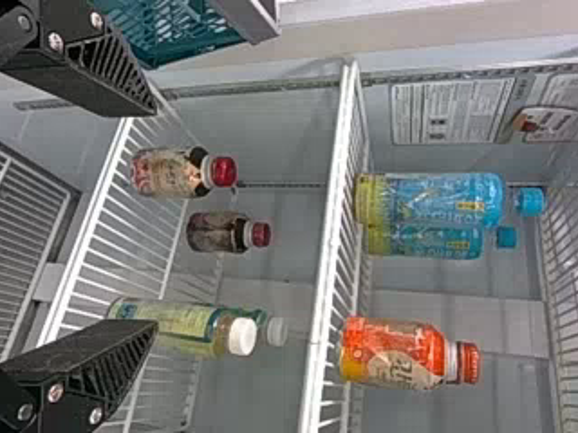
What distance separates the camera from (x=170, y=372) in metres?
0.674

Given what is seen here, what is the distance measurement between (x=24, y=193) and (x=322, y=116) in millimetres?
700

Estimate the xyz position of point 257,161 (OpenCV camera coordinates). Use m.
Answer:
(-0.057, -0.100, 0.715)

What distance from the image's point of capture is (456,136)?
22.05 inches

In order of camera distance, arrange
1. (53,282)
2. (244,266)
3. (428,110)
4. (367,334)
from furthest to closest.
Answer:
(53,282), (244,266), (428,110), (367,334)

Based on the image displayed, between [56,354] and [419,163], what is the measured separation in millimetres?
597

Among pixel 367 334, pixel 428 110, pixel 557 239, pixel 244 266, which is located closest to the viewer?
pixel 367 334

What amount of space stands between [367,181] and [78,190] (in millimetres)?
802

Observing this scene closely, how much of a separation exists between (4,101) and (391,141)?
0.638 meters

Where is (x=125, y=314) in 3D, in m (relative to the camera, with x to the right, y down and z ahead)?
(-0.198, 0.119, 0.477)

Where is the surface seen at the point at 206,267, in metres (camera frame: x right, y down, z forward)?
(-0.155, 0.097, 0.744)

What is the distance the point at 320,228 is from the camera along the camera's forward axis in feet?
2.481

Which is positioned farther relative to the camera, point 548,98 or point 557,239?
point 557,239

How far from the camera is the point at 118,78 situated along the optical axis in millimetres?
153

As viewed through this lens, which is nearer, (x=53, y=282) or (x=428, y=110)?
(x=428, y=110)

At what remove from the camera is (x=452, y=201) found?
0.432 metres

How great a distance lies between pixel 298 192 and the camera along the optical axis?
31.22 inches

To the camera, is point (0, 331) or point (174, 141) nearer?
point (174, 141)

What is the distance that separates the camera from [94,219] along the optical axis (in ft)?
1.495

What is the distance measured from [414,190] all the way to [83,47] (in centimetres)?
37.8

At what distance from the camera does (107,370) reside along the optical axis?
0.141 meters

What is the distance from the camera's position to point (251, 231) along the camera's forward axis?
1.994 ft

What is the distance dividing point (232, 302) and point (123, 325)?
59.1cm
